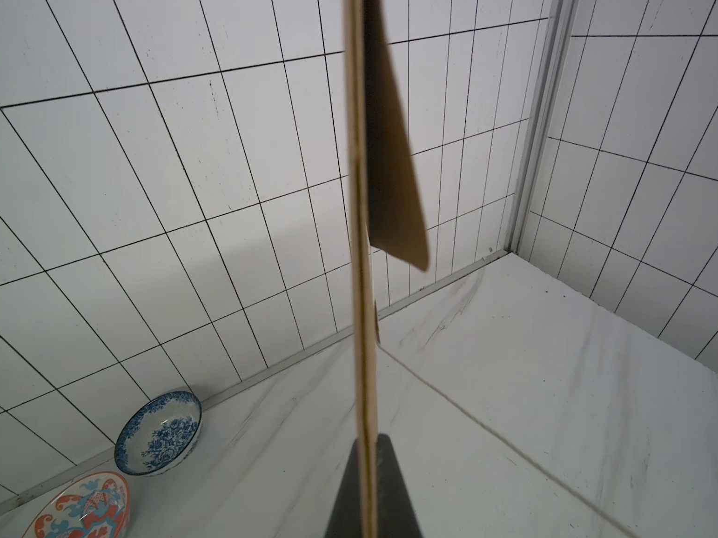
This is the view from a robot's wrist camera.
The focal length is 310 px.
**Question:** distance camera the spot at (255, 346)
Measure in millimeters. Answer in JSON.
**Answer:** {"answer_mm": 577}

**Question:** distance camera the spot at (546, 146)
Measure in millimeters. Answer in JSON.
**Answer:** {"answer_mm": 675}

**Question:** distance camera the spot at (558, 77)
Measure in millimeters. Answer in JSON.
**Answer:** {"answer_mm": 600}

**Question:** distance camera the spot at (61, 401)
Measure in millimeters. Answer in JSON.
**Answer:** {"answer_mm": 449}

**Question:** distance camera the spot at (449, 441)
Measure in millimeters. Answer in JSON.
**Answer:** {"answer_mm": 456}

**Question:** distance camera the spot at (129, 179)
Measure in millimeters. Answer in JSON.
**Answer:** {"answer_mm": 369}

**Question:** I need to know if the spot at (31, 298) is closer than 200 mm to the camera. Answer in JSON.
**Answer:** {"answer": false}

**Question:** Estimate the real-world distance between the spot at (31, 298) and the spot at (255, 346). Measure in millimeters. Answer in JSON.
**Answer:** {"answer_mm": 304}

